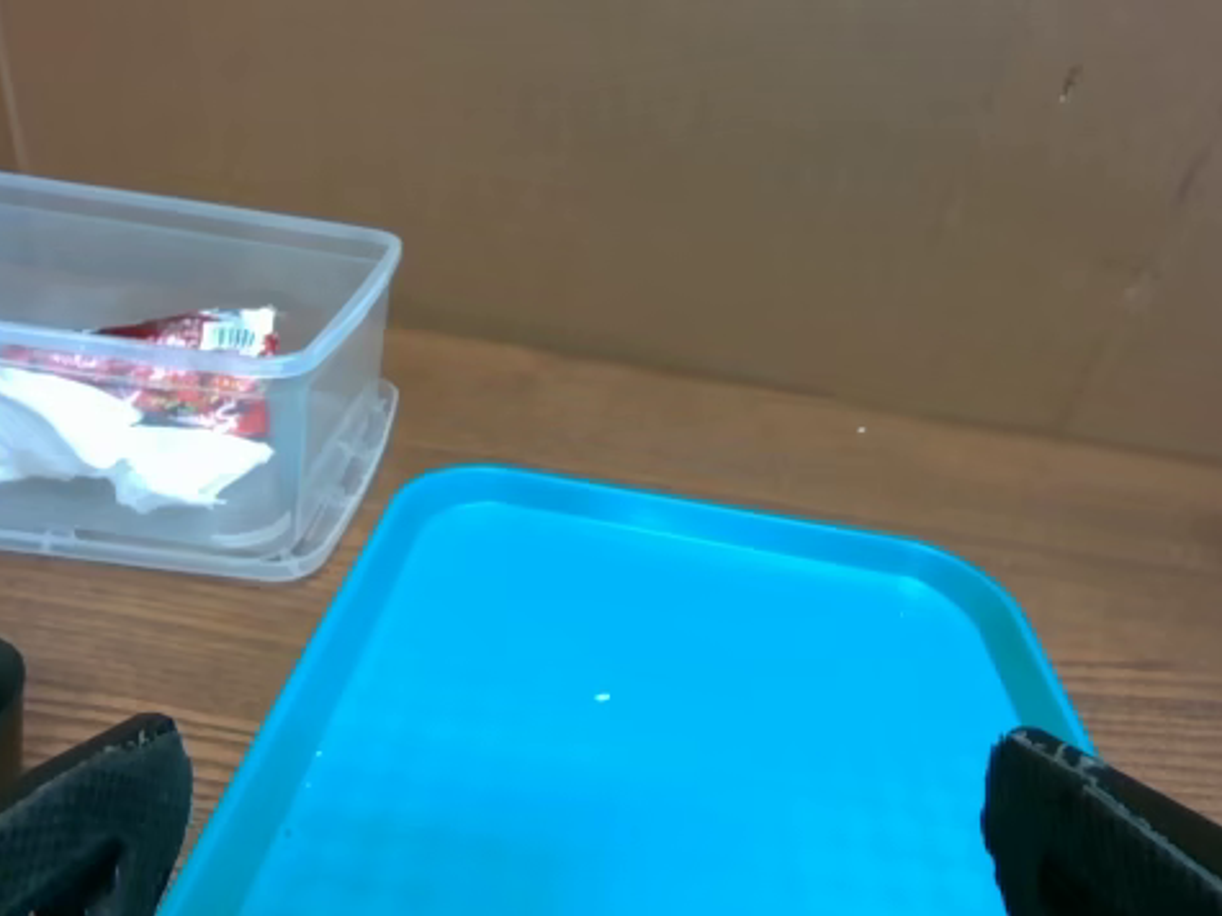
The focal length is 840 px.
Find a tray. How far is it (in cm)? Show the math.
Pixel: (649, 706)
Edges: (281, 697), (1063, 697)
Span in the image = 1063 - 281 = 782 px
True span: about 30.9 cm
Distance from the camera = focal length * true span / span in the image = 840 * 30.9 / 782 = 33.2 cm
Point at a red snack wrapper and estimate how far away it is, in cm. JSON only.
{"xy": [186, 397], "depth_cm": 32.0}
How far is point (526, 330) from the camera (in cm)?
60.7
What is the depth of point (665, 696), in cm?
33.2
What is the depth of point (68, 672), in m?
0.300
